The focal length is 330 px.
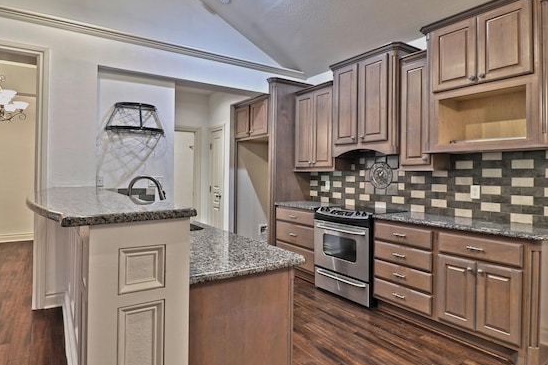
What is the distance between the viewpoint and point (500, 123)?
270 centimetres

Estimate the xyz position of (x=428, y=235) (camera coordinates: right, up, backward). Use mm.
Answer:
(1218, -418, -2633)

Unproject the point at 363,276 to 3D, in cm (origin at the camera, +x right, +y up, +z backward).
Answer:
(83, -88, -310)

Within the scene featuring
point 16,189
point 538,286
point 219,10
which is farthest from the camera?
point 16,189

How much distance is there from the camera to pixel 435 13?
2.90 metres

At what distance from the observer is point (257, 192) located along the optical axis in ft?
18.0

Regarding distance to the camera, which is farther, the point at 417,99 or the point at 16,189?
the point at 16,189

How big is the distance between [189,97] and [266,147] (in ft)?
5.77

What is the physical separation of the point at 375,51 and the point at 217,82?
1.79 m

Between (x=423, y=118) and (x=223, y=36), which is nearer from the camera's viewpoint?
(x=423, y=118)

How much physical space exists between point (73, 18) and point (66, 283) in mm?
2427

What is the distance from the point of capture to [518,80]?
2.29 metres

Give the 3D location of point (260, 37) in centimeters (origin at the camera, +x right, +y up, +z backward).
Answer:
(-17, 181, -404)

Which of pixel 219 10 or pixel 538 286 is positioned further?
pixel 219 10

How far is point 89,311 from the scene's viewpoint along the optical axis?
3.15ft

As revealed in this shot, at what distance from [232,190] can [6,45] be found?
10.9 feet

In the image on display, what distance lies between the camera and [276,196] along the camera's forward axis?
172 inches

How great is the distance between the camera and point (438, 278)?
8.44 feet

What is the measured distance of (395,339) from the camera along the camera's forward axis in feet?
8.29

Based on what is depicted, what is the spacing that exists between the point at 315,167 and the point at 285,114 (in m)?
0.85

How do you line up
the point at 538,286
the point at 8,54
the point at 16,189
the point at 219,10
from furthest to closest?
the point at 16,189, the point at 219,10, the point at 8,54, the point at 538,286

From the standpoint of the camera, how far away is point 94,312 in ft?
3.18

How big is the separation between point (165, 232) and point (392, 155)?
9.64 feet
